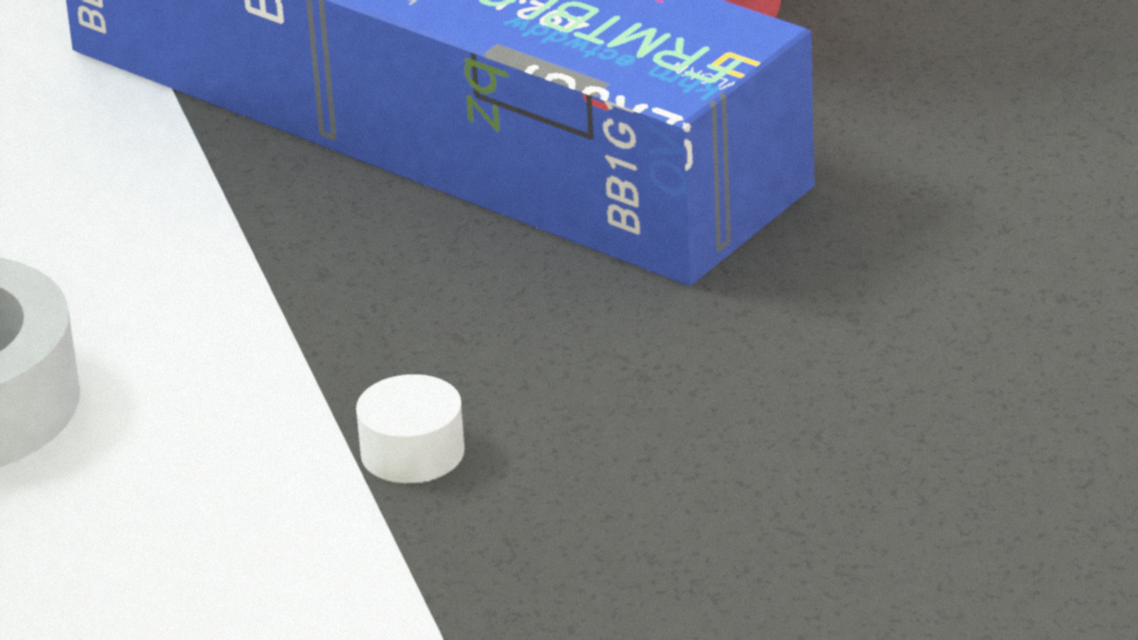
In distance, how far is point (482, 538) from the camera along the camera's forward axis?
803 millimetres

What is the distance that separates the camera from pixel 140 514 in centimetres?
81.4

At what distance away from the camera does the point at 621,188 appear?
0.865m

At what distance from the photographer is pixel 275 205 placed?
901mm

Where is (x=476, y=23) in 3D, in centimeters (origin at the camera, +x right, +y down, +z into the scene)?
(-1.9, -6.1, 88.1)

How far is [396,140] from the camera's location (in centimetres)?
90.2

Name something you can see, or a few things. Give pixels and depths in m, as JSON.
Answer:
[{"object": "cap", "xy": [410, 428], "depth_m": 0.813}]

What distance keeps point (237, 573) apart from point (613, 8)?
0.518 feet

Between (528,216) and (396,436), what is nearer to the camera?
(396,436)

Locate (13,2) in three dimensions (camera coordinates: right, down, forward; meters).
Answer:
(-0.127, -0.073, 0.977)

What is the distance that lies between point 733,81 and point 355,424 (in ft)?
0.341

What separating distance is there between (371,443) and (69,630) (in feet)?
0.231

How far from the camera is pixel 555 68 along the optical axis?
2.837 ft

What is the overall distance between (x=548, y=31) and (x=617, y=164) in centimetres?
3.4

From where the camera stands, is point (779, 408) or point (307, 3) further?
point (307, 3)

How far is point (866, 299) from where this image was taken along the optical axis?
2.827 feet

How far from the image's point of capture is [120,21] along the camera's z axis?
3.083 ft

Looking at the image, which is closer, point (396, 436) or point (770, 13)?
point (396, 436)
